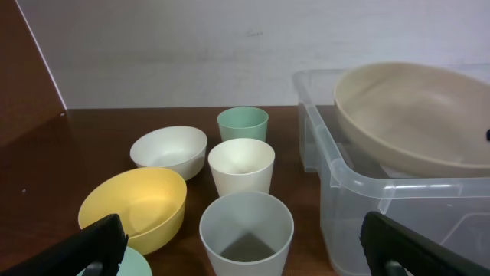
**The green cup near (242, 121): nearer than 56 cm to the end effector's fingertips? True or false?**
true

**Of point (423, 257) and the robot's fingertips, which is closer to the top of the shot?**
the robot's fingertips

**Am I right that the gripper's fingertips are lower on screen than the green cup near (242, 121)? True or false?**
true

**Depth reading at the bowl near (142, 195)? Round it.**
34 cm

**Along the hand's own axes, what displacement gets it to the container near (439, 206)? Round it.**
right: 14 cm, down: 5 cm, forward: 7 cm

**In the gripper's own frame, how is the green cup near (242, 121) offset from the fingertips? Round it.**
left: 1 cm, down: 8 cm, forward: 31 cm

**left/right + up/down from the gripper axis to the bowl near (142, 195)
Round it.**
left: 14 cm, down: 15 cm

